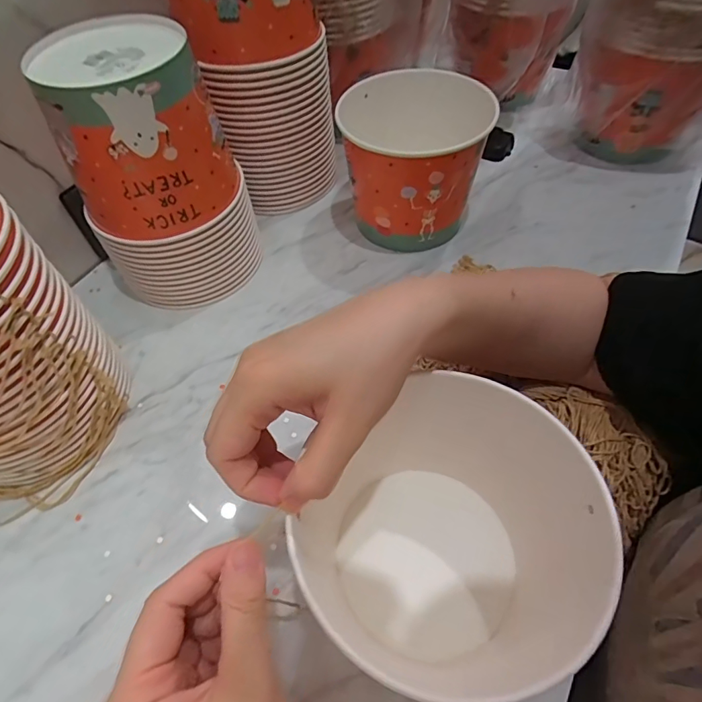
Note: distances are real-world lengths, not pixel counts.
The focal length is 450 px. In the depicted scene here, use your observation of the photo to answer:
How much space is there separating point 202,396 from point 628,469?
0.366 m

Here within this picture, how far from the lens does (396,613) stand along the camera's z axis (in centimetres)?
31.7

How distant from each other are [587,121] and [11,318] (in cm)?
64.9

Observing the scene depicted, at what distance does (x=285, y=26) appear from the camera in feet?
1.460

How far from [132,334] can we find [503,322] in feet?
1.258

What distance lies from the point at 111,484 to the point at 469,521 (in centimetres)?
30.1

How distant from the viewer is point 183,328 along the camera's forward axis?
0.481m

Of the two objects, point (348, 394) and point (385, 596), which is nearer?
point (348, 394)

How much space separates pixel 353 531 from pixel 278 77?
0.436m

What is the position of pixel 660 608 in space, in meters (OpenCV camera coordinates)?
(0.181, 0.151, 0.268)

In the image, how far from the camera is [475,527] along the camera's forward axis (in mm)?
346

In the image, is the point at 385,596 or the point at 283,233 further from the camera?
the point at 283,233

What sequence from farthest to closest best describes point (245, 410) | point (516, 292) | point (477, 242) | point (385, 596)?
point (477, 242) > point (385, 596) > point (516, 292) > point (245, 410)

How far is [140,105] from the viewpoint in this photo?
349 mm

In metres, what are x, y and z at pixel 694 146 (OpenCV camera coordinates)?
(0.418, -0.249, 0.567)

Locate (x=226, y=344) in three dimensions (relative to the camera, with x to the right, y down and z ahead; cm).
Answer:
(-12.9, -0.7, 46.8)

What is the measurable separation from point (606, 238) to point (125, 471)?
0.565 meters

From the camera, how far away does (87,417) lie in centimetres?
38.3

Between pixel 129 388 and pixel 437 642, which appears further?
pixel 129 388

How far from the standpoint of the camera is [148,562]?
351mm

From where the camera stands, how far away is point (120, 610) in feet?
1.086

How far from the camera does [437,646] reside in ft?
1.005

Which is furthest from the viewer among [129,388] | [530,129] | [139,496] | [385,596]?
[530,129]
